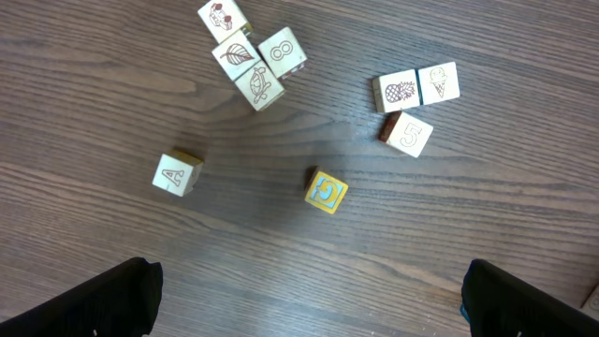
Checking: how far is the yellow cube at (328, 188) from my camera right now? The depth is 27 cm.
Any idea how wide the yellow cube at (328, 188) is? 3 cm, roughly.
